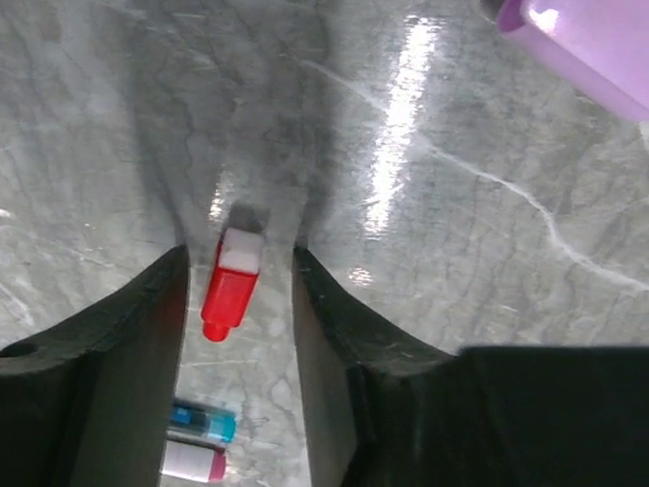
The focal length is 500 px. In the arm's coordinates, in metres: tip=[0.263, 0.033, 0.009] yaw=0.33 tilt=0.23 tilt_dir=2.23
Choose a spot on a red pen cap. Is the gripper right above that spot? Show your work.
Red pen cap: pixel (229, 285)
Where the gripper would land: (238, 262)
Offset right in the picture ~ -0.002 m
Offset up in the picture ~ 0.002 m
Picture right, in the arm's axes = (cos(yaw), sin(yaw)) = (cos(0.33), sin(0.33)) = (0.946, 0.324)
Picture up, in the arm's axes = (-sin(yaw), cos(yaw)) = (-0.324, 0.946)
Move = offset right * picture right + offset up * picture up = -0.002 * (0.946, 0.324) + 0.002 * (-0.324, 0.946) = (-0.003, 0.001) m
New position = tip + move = (0.263, 0.033) + (-0.003, 0.001) = (0.260, 0.034) m
Distance to move = sqrt((-0.003)**2 + 0.001**2) = 0.003 m
Lined up (within 0.02 m)? 0.003 < 0.02, so yes
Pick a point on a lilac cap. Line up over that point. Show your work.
Lilac cap: pixel (592, 10)
Where the gripper would land: (238, 262)
Offset right in the picture ~ 0.066 m
Offset up in the picture ~ 0.079 m
Picture right, in the arm's axes = (cos(yaw), sin(yaw)) = (cos(0.33), sin(0.33)) = (0.946, 0.324)
Picture up, in the arm's axes = (-sin(yaw), cos(yaw)) = (-0.324, 0.946)
Move = offset right * picture right + offset up * picture up = 0.066 * (0.946, 0.324) + 0.079 * (-0.324, 0.946) = (0.037, 0.096) m
New position = tip + move = (0.263, 0.033) + (0.037, 0.096) = (0.300, 0.129) m
Distance to move = sqrt(0.037**2 + 0.096**2) = 0.103 m
Lined up before moving (within 0.02 m)? 0.103 >= 0.02, so no
